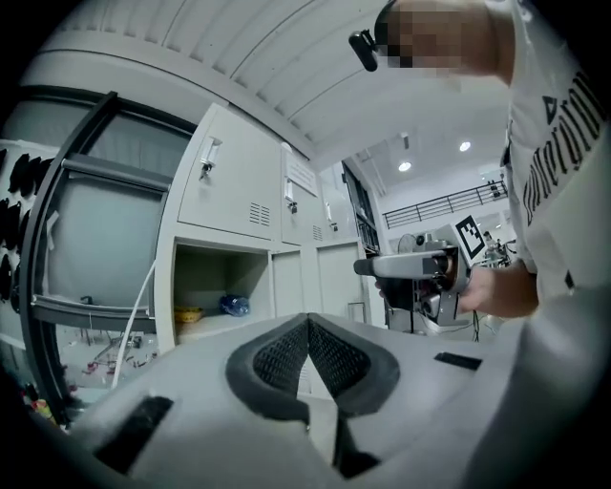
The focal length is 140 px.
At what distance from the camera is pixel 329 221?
2.459 ft

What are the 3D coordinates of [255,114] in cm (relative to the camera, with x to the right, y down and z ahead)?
(-45.5, -119.5, 103.1)

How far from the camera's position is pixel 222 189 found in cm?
33.2

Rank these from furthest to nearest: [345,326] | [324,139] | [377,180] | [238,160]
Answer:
[377,180], [324,139], [238,160], [345,326]

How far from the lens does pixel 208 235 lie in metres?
0.288

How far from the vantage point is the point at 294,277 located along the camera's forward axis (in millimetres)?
382

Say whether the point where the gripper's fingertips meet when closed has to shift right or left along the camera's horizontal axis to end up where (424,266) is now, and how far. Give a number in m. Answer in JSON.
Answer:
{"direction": "right", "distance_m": 0.138}

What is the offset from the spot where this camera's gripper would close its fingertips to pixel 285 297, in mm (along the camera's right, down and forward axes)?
(-60, 96, 274)

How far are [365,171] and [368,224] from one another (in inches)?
81.32

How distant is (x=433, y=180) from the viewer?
4.652 meters

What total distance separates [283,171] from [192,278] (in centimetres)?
60.4

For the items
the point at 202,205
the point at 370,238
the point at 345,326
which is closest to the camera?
the point at 345,326

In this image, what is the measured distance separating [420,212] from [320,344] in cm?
709.6

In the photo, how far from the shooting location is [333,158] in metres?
1.584

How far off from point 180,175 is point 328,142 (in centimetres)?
173.4

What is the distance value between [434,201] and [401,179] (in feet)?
5.715

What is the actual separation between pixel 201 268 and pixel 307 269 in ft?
1.744

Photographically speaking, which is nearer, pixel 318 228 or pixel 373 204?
pixel 318 228

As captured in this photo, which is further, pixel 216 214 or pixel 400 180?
pixel 400 180

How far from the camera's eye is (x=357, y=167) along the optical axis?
447.3 cm

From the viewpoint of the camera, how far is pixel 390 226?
5.790 m

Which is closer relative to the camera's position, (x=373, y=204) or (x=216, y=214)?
(x=216, y=214)

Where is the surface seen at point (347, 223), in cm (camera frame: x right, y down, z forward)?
(29.5, -13.3, 95.9)

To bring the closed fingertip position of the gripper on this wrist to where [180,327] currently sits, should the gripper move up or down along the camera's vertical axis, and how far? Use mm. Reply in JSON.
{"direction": "down", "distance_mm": 168}

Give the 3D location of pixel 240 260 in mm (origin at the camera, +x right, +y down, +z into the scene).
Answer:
(-269, 70, 571)

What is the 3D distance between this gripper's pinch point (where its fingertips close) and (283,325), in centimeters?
3.1

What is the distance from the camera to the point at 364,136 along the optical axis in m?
1.249
